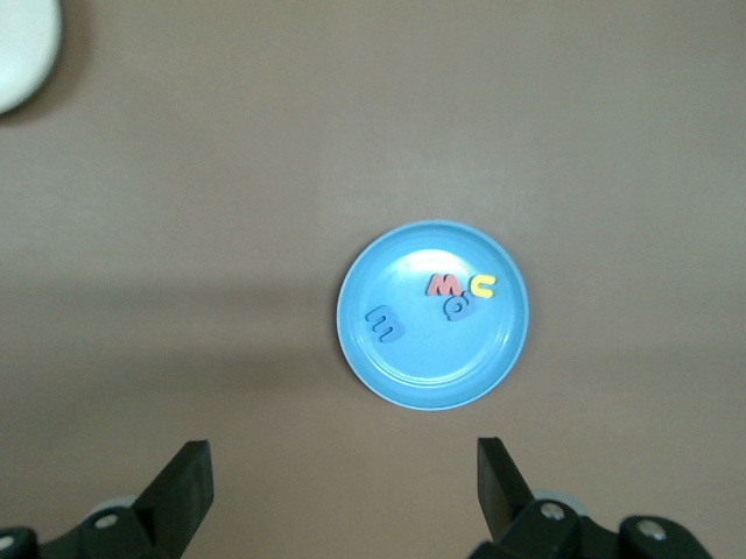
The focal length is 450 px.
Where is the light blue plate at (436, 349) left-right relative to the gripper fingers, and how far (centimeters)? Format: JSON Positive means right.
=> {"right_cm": 7.9}
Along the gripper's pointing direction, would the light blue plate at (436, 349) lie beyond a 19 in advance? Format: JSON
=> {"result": false}
